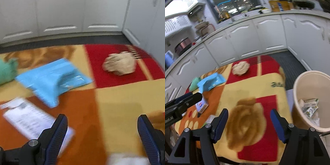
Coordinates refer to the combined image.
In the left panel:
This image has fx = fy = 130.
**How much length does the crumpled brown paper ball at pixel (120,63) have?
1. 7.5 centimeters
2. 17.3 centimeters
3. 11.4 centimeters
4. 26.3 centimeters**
1

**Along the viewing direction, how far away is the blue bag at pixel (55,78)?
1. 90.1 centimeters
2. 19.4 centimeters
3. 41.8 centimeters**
2

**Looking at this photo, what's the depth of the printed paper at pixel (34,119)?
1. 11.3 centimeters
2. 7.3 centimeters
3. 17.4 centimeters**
3

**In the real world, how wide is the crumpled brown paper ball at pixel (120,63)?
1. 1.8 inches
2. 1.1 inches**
1

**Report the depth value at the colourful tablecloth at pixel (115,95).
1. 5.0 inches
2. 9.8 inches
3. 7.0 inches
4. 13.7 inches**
2

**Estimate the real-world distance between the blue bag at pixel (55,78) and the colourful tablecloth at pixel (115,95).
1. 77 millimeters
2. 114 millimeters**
2

